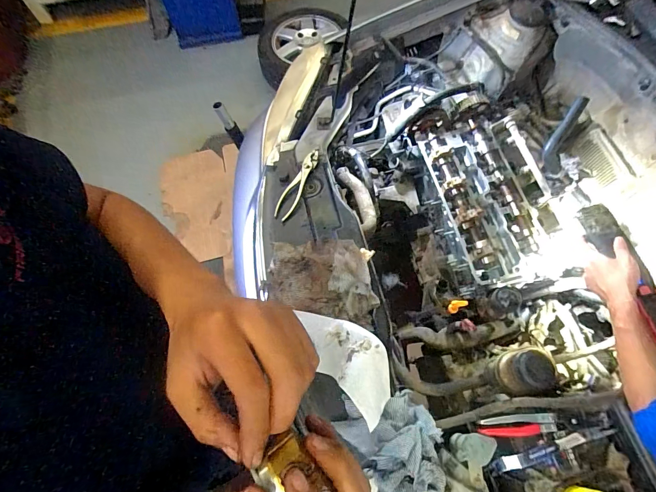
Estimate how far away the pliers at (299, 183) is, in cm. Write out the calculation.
Edge pixels: (314, 149), (275, 217)
Physical size parallel to the image plane ≈ 19.4 cm
Size in pixels = √((314 - 275)² + (217 - 149)²) = 78 px
Focal length ≈ 350 px
Depth = focal length · physical size / size in pixels = 350 · 19.4 / 78 = 87.1 cm
